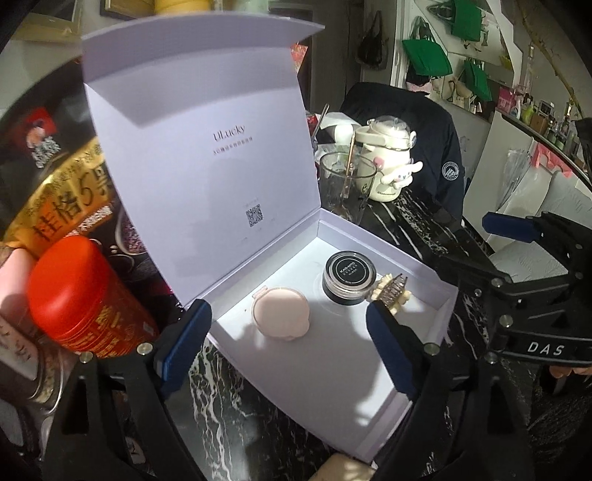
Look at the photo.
the white box near column 378, row 417 vs the cream character bottle near column 387, row 159 farther: The cream character bottle.
camera-to-black-lidded jar near column 349, row 275 distance: 26.0 cm.
Euclidean distance the cream character bottle near column 387, row 159 to the black-lidded jar near column 349, row 275: 22.4 cm.
camera depth of the pink round compact near column 280, row 315: 21.5 cm.
the spot at column 271, row 83 depth value: 20.4 cm.
